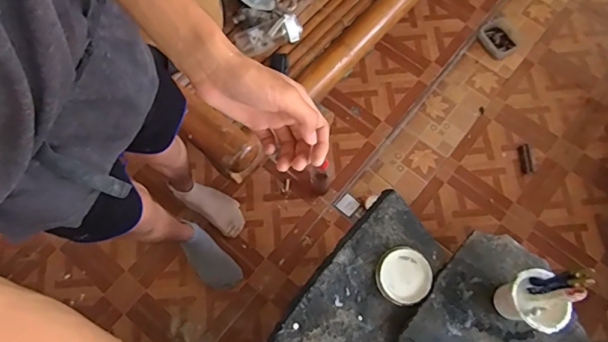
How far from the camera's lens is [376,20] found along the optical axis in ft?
4.253

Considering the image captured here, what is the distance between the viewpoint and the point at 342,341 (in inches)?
30.43

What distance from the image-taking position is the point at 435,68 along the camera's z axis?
1544mm

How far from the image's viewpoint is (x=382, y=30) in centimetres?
128.1

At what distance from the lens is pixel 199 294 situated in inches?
50.39

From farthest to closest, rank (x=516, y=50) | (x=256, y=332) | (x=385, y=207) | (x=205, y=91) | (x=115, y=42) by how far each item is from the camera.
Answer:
(x=516, y=50)
(x=256, y=332)
(x=385, y=207)
(x=115, y=42)
(x=205, y=91)

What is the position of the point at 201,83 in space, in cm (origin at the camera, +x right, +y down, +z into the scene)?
(-9.3, -8.0, 39.3)

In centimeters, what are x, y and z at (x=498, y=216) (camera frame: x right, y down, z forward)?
(62.1, 14.4, 137.4)

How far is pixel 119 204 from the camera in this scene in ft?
2.443

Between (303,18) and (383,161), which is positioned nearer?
(303,18)

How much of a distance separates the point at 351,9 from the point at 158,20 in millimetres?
1033

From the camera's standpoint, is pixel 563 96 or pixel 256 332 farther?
pixel 563 96

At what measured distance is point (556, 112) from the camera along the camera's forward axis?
1.485 meters

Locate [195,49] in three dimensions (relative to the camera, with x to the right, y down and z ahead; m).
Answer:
(-0.096, -0.108, 0.383)

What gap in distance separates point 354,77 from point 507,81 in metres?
0.554

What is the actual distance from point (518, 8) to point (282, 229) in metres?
1.231

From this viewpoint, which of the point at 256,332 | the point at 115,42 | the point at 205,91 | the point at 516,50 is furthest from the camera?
the point at 516,50

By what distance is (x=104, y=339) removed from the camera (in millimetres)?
426

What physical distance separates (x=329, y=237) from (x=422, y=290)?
1.849 feet

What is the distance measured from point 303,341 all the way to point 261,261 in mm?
560

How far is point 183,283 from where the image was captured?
1285mm

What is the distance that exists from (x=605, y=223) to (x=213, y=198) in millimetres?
1240

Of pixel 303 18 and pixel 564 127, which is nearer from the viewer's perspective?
pixel 303 18
